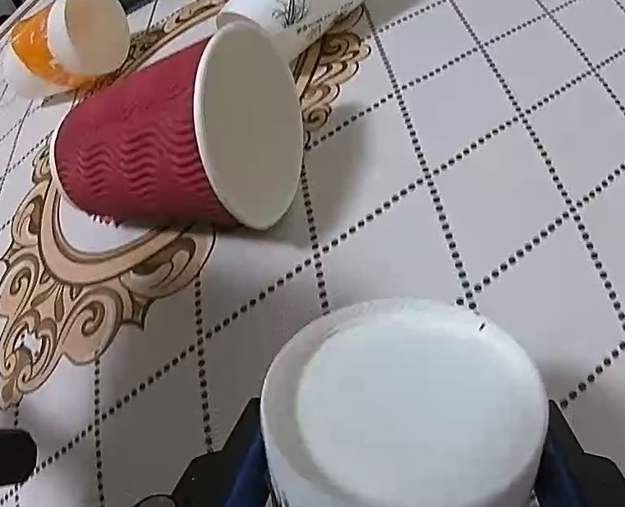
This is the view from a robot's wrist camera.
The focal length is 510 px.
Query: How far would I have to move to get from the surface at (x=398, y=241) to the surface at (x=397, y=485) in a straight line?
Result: Around 145 millimetres
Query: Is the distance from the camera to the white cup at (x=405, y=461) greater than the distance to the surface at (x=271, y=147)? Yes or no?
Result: No
